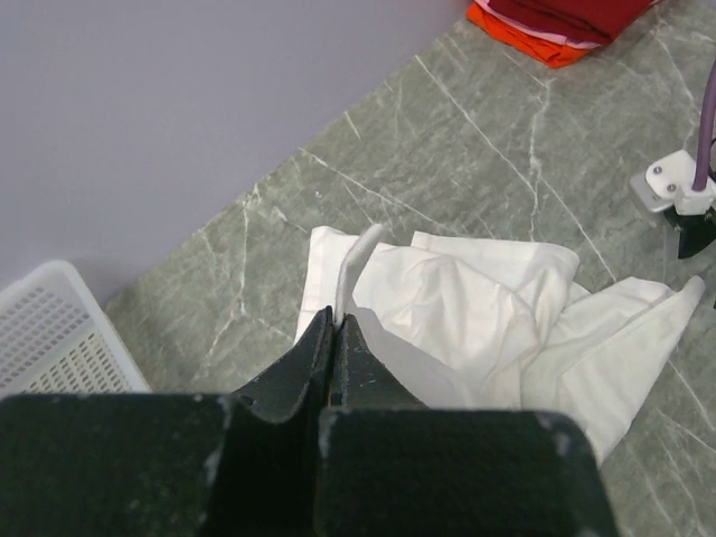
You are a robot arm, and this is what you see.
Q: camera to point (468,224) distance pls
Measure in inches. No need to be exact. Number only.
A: 22
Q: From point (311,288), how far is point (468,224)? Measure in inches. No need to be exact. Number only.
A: 8
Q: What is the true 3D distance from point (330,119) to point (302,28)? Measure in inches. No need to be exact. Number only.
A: 6
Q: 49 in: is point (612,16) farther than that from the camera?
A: No.
